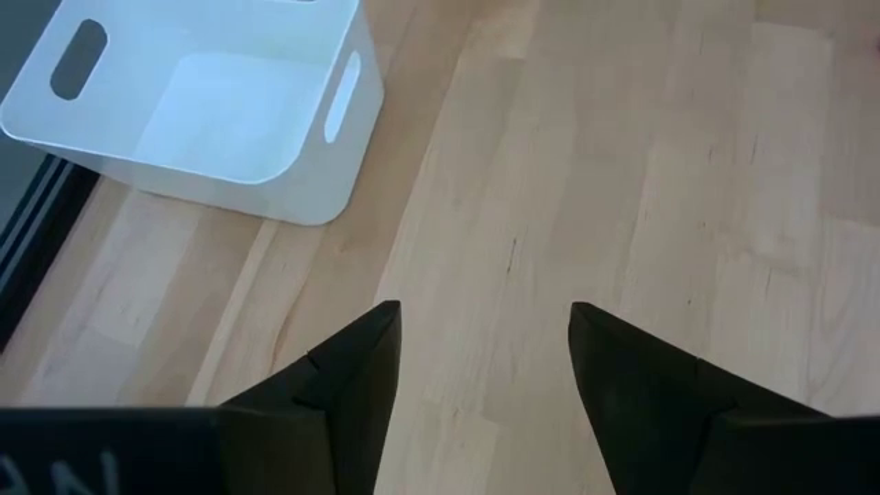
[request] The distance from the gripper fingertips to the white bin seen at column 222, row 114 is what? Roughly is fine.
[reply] approx. 12 inches
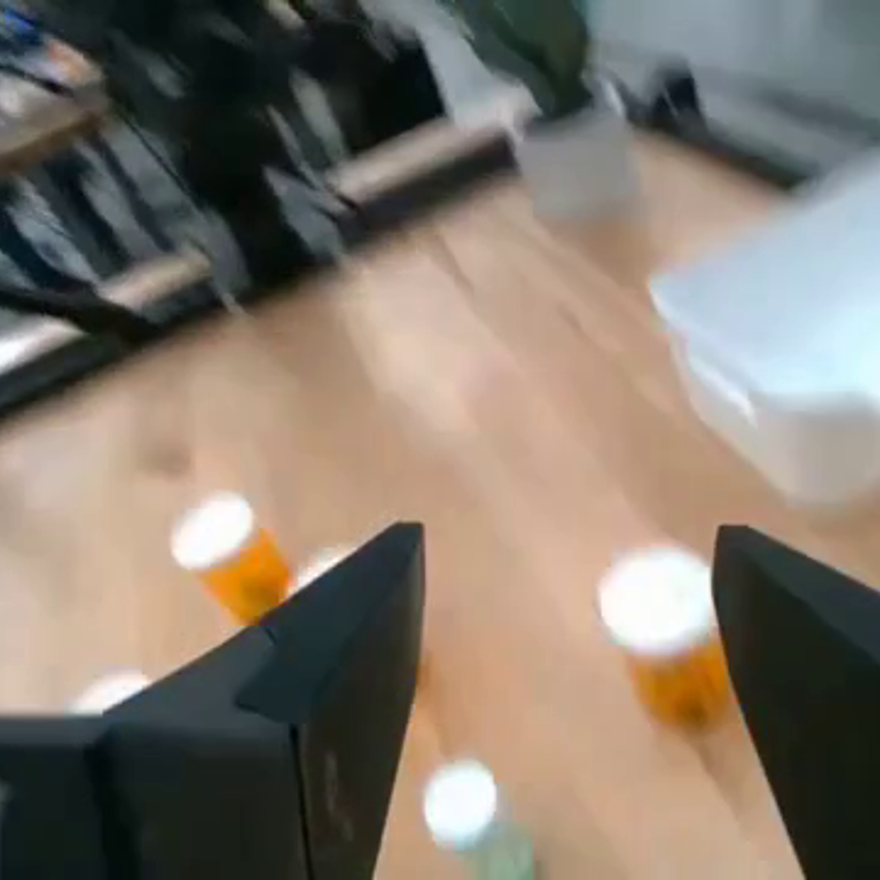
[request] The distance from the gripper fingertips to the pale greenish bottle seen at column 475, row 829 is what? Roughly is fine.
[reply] approx. 7 inches
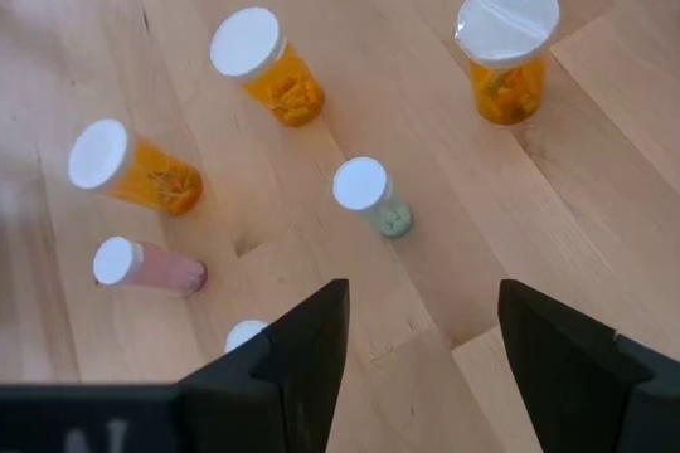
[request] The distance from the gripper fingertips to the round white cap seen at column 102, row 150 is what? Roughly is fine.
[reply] approx. 9 inches
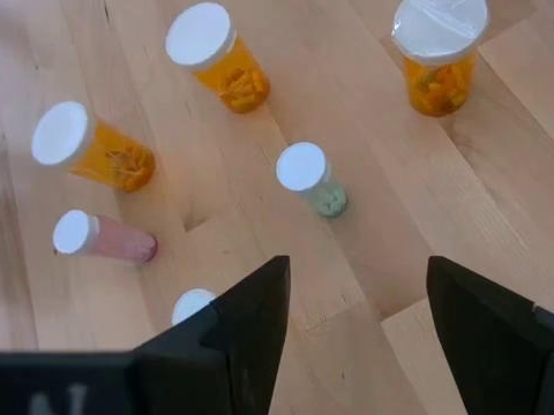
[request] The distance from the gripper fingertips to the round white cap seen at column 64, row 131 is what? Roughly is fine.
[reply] approx. 9 inches
